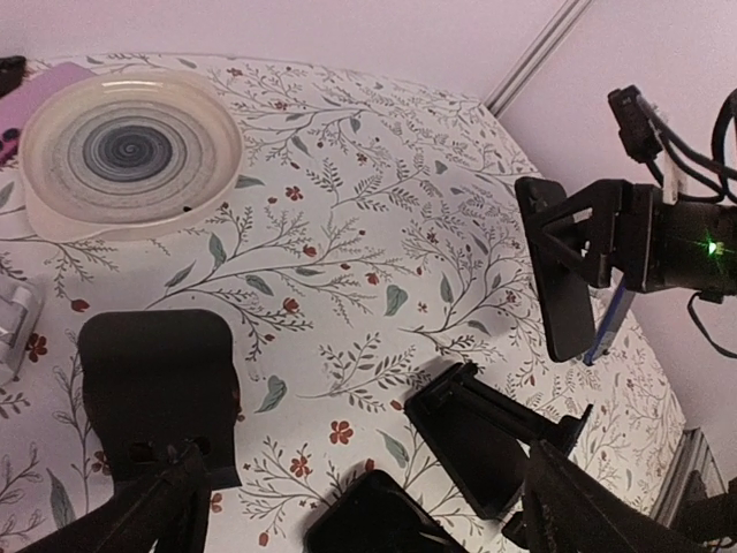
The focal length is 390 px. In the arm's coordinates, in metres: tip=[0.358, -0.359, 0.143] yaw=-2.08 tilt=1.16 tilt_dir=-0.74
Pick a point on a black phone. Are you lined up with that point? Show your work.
Black phone: at (374, 517)
Going straight down, the gripper lands at: (255, 496)
Error right in the image ≈ 0.071 m
Error up in the image ≈ -0.008 m
Image right, in the arm's axes = (cos(yaw), sin(yaw)) = (cos(-2.08), sin(-2.08)) = (-0.487, -0.873)
Image up, in the arm's axes = (-sin(yaw), cos(yaw)) = (0.873, -0.487)
Move = error right · image right + error up · image up = 0.071 · (-0.487, -0.873) + (-0.008) · (0.873, -0.487) = (-0.042, -0.058) m
Target = tip + move = (0.358, -0.359) + (-0.042, -0.058) = (0.316, -0.417) m
Distance to move = √((-0.042)² + (-0.058)²) = 0.072 m
Lined up (within 0.02 m)? 0.072 ≥ 0.02, so no
